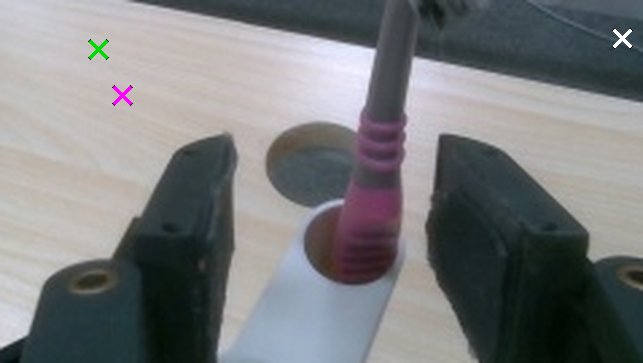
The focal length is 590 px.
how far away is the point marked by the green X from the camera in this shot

12.0 inches.

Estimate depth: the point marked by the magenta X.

11.2 inches.

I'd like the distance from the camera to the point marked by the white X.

54.1 inches.

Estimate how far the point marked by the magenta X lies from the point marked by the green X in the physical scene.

1.6 inches.

